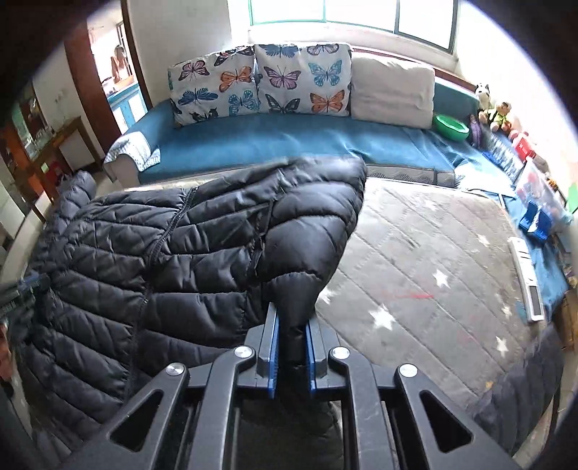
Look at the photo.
### At what distance from the camera does the surface at (428, 205) appear? (Unit: cm) Roughly is fine.
28

### Which of the surface at (104, 273) or the surface at (263, 137) is the shorter distance from the camera?
surface at (104, 273)

### How far away does the surface at (286, 294) sit from the point where this was shot? (Unit: cm) Roughly is fine.
11

